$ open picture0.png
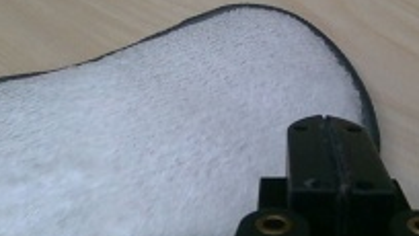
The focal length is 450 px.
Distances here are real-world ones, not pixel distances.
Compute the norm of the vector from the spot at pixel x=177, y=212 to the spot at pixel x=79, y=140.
0.04 m
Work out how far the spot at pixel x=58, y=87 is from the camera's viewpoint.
0.17 m
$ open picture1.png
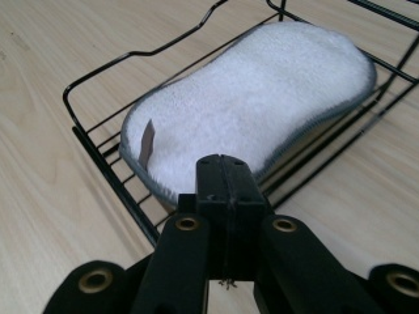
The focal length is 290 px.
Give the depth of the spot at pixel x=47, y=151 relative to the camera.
0.23 m
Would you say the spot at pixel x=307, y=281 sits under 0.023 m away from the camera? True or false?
False
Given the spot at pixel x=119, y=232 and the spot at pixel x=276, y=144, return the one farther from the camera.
The spot at pixel x=119, y=232
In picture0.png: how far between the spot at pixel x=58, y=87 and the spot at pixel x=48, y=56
0.03 m
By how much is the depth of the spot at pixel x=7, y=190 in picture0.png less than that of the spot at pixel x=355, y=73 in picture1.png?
0.03 m
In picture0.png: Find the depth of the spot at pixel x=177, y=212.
0.13 m
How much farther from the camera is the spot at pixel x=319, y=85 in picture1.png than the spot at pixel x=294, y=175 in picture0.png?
0.10 m
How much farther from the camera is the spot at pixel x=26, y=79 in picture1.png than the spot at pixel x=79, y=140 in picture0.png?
0.12 m
